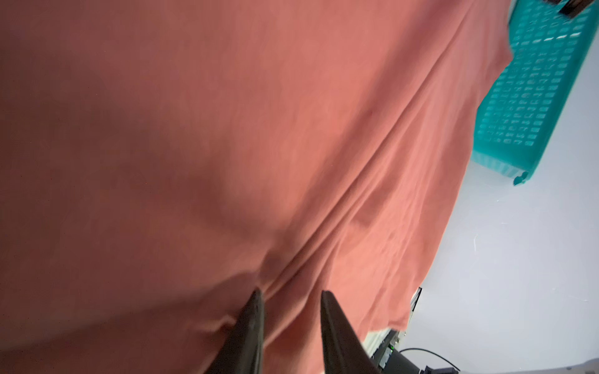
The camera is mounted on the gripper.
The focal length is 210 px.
I need the offset from my fingertips to the salmon-red cloth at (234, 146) along my own left/right, up/down and forward/back axes. Use a full sentence. Head 1.9 cm to the left, 6.7 cm up and 0.5 cm forward.
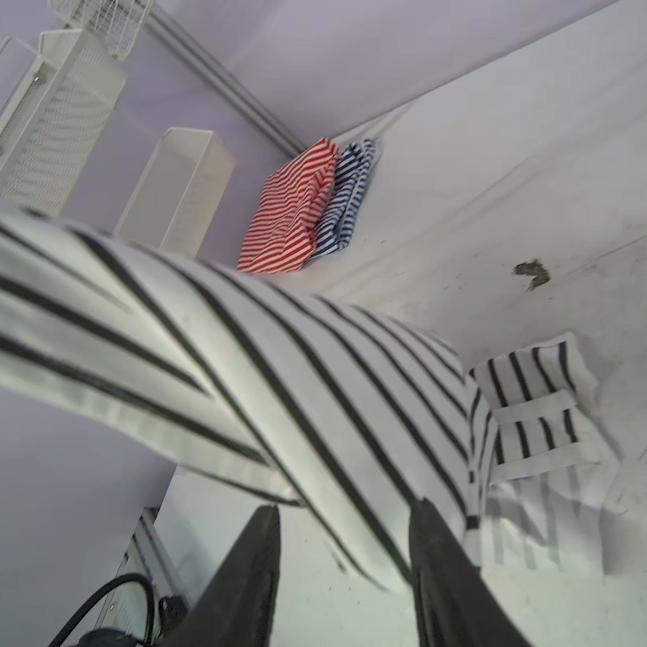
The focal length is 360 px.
I need the offset from my fingertips to the black-striped cloth at (28, 297) along my own left/right, up/down and forward/back axes. Use a full sentence. Head 10.8 cm to the left, 3.5 cm up and 5.5 cm forward.
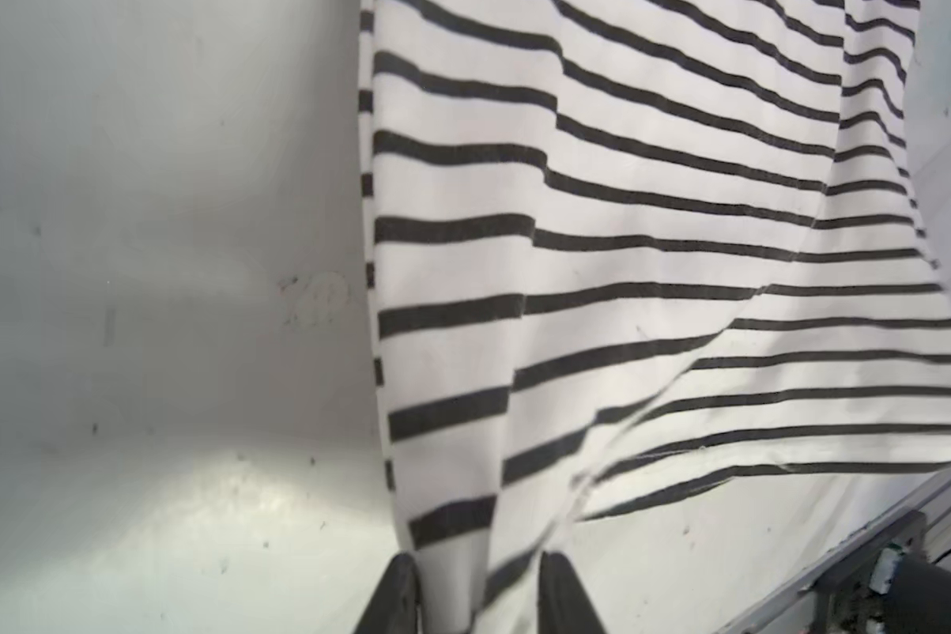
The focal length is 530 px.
I need the offset from my fingertips to the black-striped cloth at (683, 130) along my own left/right, up/down and forward/back axes. Use a full sentence. Head 7.8 cm to the right, 4.6 cm up and 14.4 cm forward.
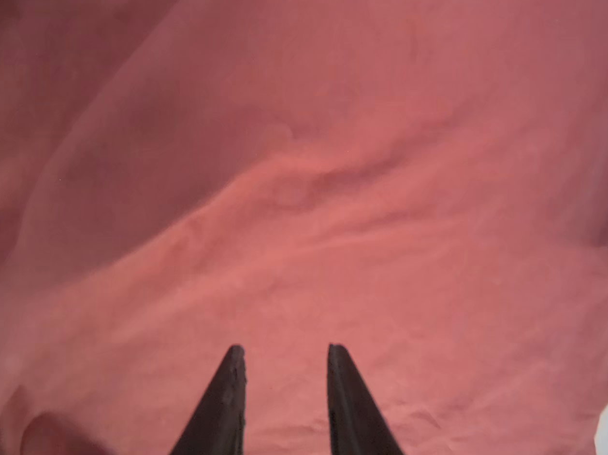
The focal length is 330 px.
I need the offset from my fingertips to the salmon-red cloth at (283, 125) along my own left/right, up/down and forward/back axes. Use a full sentence. Head 0.2 cm to the left, 4.0 cm up and 9.0 cm forward.
